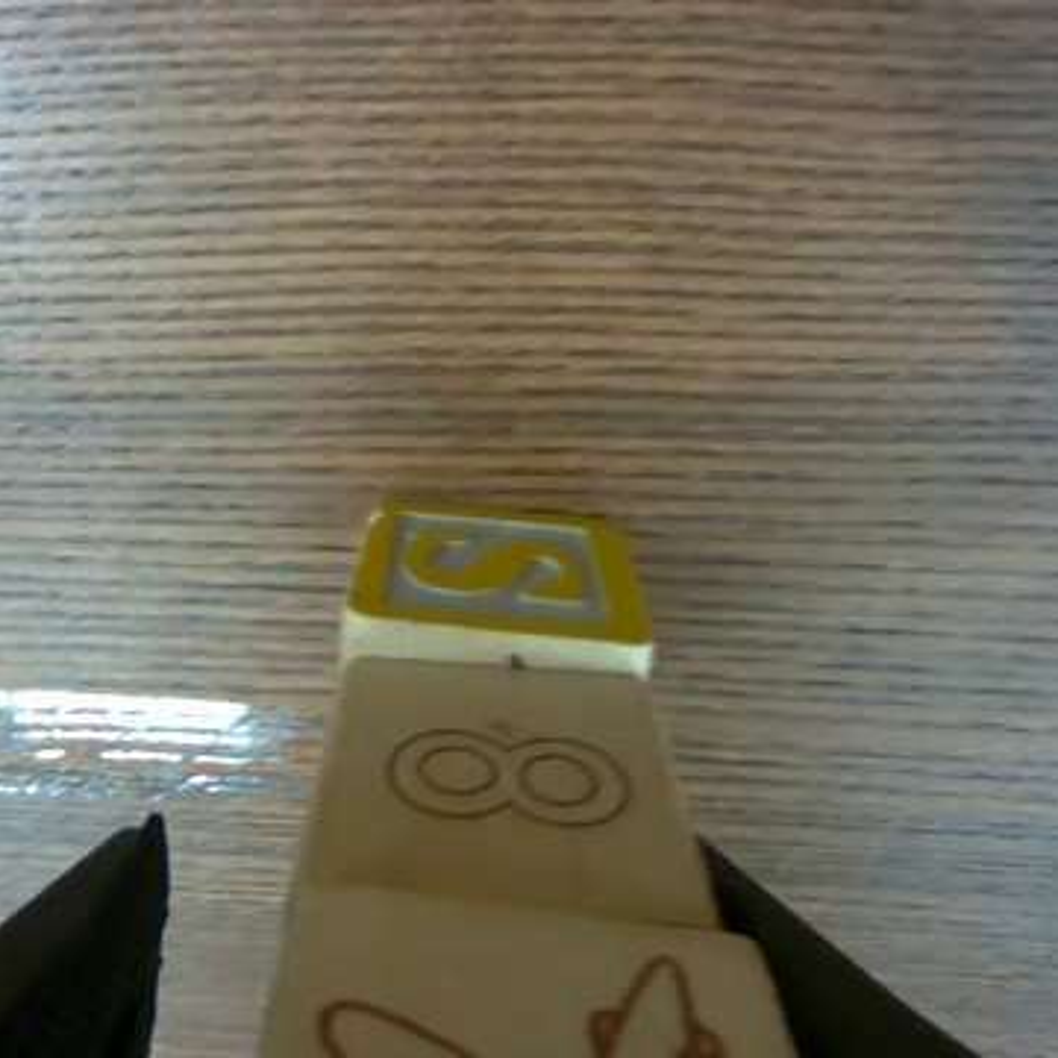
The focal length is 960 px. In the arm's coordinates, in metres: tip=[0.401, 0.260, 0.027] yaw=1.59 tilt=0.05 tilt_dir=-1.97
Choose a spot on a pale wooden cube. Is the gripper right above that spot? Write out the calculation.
Pale wooden cube: pixel (421, 974)
Where the gripper would land: (422, 677)
Offset right in the image: about 0.002 m
Offset up in the image: about 0.020 m, after correcting for the viewing angle (in raw pixels, the point is below the landing spot)
Image right, in the arm's axes = (cos(yaw), sin(yaw)) = (cos(1.59), sin(1.59)) = (-0.019, 1.000)
Image up, in the arm's axes = (-sin(yaw), cos(yaw)) = (-1.000, -0.019)
Move = offset right * image right + offset up * image up = 0.002 * (-0.019, 1.000) + 0.020 * (-1.000, -0.019) = (-0.020, 0.002) m
Goal = tip + move = (0.401, 0.260) + (-0.020, 0.002) = (0.381, 0.262) m
Length of the move = sqrt((-0.020)^2 + 0.002^2) = 0.02010 m
Lined up (within 0.02 m)? 0.02010 >= 0.02, so no
